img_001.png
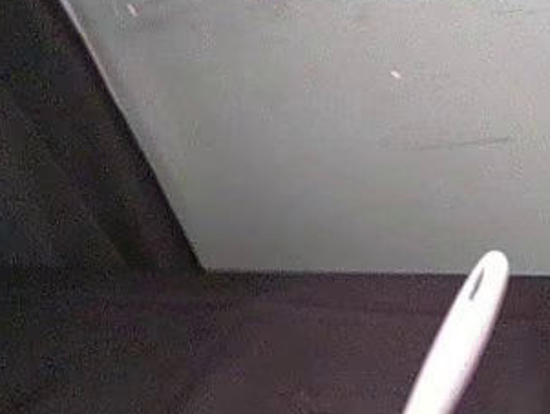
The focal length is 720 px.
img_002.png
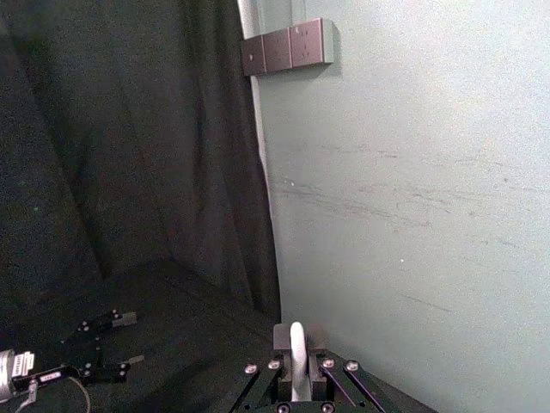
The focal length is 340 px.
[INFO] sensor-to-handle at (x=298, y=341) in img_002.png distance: 0.147 metres
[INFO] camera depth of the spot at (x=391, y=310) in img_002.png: 0.840 metres
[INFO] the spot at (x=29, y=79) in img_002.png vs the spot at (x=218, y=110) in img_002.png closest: the spot at (x=29, y=79) in img_002.png
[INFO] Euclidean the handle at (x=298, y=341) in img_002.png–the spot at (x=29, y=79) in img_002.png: 0.853 metres
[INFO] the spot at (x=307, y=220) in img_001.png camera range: 0.977 metres
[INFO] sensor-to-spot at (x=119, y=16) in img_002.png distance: 0.786 metres
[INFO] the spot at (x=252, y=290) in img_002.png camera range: 1.108 metres
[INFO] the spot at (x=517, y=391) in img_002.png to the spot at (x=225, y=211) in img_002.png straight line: 0.810 metres
